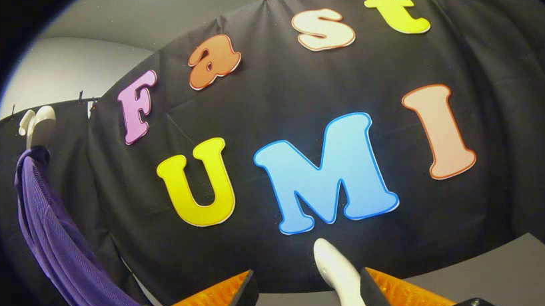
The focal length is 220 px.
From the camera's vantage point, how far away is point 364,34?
557mm

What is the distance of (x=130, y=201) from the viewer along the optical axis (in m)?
0.80

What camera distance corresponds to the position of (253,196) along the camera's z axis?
65.4 cm

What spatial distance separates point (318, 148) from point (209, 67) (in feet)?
1.77

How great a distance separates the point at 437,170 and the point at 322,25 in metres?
0.64

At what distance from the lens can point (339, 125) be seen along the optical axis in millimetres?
573

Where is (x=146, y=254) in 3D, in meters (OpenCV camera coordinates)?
(-0.568, 0.466, 0.733)

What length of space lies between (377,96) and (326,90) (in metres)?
0.15

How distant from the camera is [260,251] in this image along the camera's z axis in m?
0.64

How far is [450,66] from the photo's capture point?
1.480 feet

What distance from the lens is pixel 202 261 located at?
0.69m

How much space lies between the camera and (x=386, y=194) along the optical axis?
1.691 feet

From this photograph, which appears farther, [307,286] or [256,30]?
[256,30]

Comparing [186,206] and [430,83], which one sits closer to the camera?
[430,83]

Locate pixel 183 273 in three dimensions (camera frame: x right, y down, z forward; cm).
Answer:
(-38.9, 53.8, 70.8)

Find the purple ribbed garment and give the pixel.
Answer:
[63, 243]

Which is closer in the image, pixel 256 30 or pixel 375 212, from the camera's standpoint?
pixel 375 212

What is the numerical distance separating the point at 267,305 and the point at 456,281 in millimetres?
315
